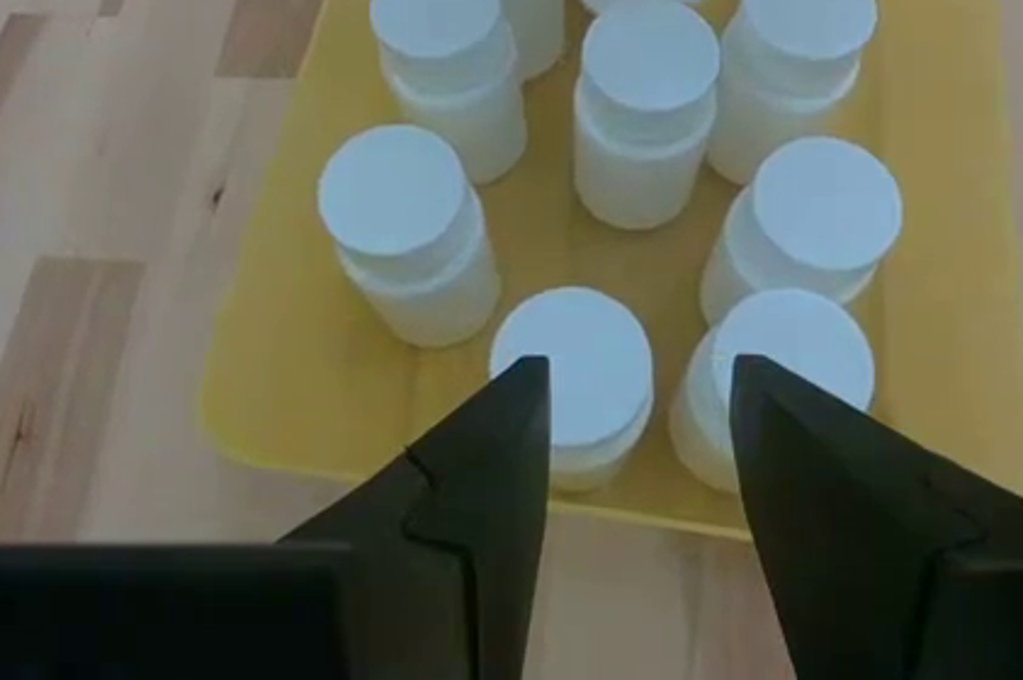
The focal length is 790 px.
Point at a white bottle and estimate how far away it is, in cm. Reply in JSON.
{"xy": [399, 205], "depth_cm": 18.8}
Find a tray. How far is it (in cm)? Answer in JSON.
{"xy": [290, 406], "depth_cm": 20.4}
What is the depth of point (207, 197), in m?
0.270
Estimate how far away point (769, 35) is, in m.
0.207
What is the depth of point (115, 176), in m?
0.274
